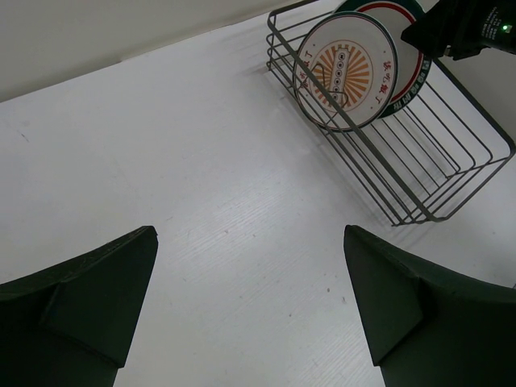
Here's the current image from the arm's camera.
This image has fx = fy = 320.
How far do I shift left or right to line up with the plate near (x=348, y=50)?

14.4 centimetres to the right.

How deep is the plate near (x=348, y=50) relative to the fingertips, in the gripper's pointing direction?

40.1 centimetres along the approach axis.

